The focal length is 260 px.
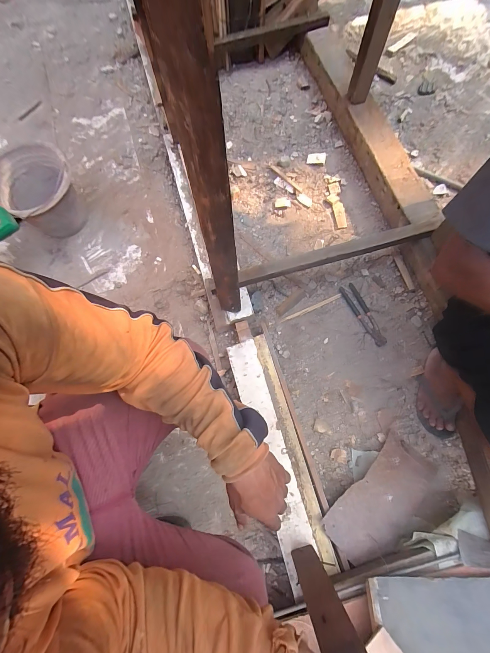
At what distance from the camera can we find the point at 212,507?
0.606 metres

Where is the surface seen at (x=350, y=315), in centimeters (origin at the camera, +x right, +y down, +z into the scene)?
(33.3, -1.7, 81.4)

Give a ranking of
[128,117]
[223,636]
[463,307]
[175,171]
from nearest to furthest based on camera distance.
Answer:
[223,636] → [463,307] → [175,171] → [128,117]

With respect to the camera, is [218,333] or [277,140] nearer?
[218,333]

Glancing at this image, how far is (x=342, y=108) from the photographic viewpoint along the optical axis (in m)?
1.057

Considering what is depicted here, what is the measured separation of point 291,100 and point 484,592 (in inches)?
62.90

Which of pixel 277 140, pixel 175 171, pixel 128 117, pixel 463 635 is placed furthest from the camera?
pixel 128 117

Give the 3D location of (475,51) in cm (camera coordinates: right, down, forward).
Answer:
(98.5, -113.3, 124.7)

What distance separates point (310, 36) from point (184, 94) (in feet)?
4.239

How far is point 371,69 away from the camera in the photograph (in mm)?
944

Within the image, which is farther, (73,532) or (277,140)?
(277,140)

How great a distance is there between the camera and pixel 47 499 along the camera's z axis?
23.0 cm

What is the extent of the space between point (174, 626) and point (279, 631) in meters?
0.107

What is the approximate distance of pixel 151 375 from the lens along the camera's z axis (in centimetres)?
33.0

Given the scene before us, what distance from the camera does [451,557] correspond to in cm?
46.3

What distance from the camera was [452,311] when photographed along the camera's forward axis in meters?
0.665

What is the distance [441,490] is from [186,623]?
709mm

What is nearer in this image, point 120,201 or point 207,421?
point 207,421

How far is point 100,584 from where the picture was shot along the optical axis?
0.820 ft

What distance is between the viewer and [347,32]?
1271mm

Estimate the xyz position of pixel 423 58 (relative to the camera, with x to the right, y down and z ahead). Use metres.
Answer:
(0.749, -1.079, 1.227)

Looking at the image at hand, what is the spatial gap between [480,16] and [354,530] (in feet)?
7.027

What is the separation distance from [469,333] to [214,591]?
0.721 m
